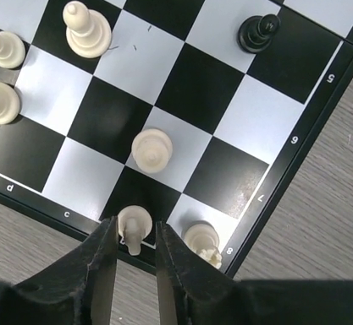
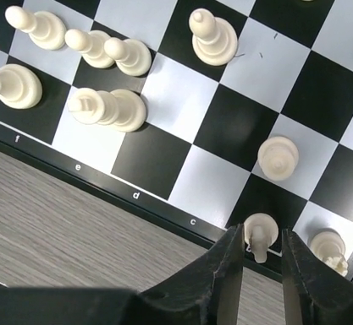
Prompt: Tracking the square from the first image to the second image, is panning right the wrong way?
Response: no

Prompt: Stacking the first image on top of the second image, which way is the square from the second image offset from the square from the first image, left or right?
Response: right

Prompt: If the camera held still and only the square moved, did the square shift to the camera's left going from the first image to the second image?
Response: no

